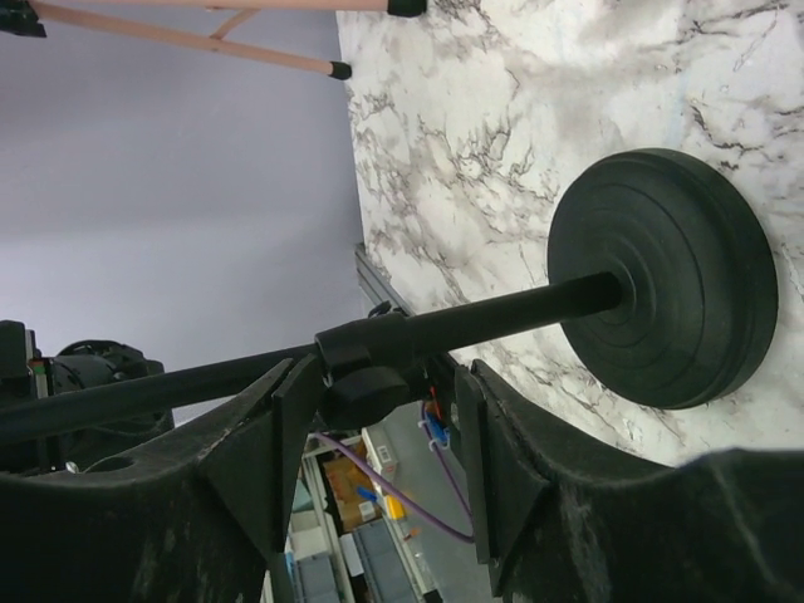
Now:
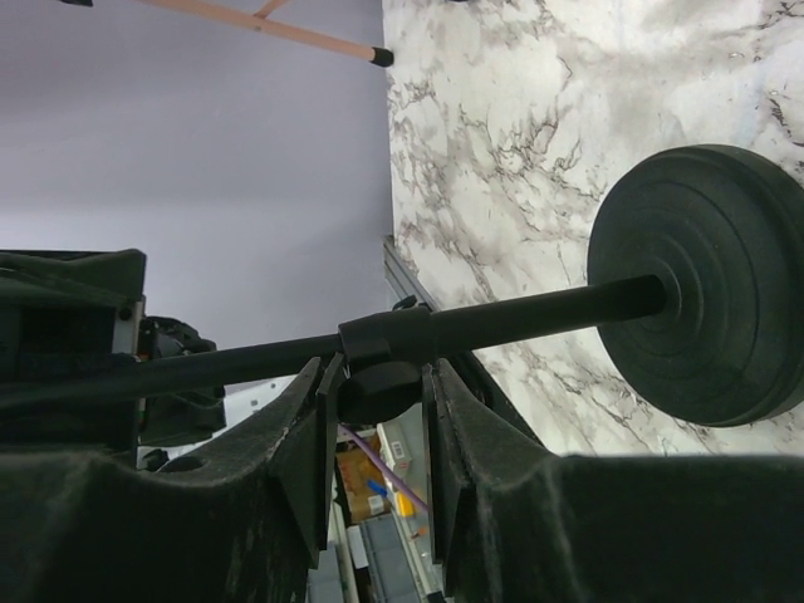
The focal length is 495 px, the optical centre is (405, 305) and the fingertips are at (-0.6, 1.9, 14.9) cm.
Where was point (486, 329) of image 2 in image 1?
[461, 330]
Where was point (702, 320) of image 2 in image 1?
[656, 312]
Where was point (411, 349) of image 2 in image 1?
[390, 353]
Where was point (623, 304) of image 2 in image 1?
[583, 300]
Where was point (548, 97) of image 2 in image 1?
[499, 106]
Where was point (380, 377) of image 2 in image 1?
[362, 383]
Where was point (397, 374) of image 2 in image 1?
[378, 379]
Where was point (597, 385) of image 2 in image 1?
[565, 375]
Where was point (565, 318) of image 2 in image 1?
[533, 316]
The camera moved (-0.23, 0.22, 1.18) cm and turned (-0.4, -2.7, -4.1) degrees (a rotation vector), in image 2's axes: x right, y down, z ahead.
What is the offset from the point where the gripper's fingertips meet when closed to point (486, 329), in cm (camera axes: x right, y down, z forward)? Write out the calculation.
Match in image 1: (461, 330)
Lens distortion: small
With the camera's turn undone = (461, 330) rotated by (0.4, 2.7, 4.1) degrees = (483, 331)
Disparity in x = 483 - 486 = -3 px, too small to triangulate
Depth by eye ≈ 16.9 cm
Right of the camera = (x - centre x) × depth / focal length = (486 - 405) × 16.9 / 495 = 2.8 cm
Down from the camera = (y - centre y) × depth / focal length = (329 - 305) × 16.9 / 495 = 0.8 cm
Offset = (right, down, depth) - fingertips = (2.8, 0.8, 16.9) - (-0.6, 1.9, 14.9) = (3.4, -1.1, 2.0) cm
Between the fingers? no
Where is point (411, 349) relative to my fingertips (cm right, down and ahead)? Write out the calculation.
Match in image 1: (390, 353)
Lens distortion: small
With the camera's turn undone = (390, 353) rotated by (0.4, 2.7, 4.1) degrees = (410, 349)
Disparity in x = 410 - 411 = -1 px, too small to triangulate
Depth by eye ≈ 15.8 cm
Right of the camera = (x - centre x) × depth / focal length = (411 - 405) × 15.8 / 495 = 0.2 cm
Down from the camera = (y - centre y) × depth / focal length = (349 - 305) × 15.8 / 495 = 1.4 cm
Offset = (right, down, depth) - fingertips = (0.2, 1.4, 15.8) - (-0.6, 1.9, 14.9) = (0.8, -0.5, 0.9) cm
Between the fingers? maybe
